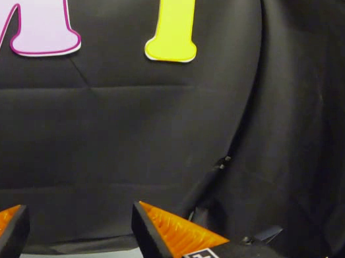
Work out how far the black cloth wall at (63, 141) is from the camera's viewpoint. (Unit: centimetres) 47.8 centimetres from the camera.
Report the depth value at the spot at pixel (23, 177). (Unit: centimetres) The spot at pixel (23, 177) sits about 47.1 centimetres away.
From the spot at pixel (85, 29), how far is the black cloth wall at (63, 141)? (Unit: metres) That's roughly 0.310 metres.
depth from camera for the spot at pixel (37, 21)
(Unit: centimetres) 31.9 centimetres.
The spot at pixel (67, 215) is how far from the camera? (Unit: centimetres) Around 61.3 centimetres.
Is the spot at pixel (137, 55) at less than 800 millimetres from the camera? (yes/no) yes
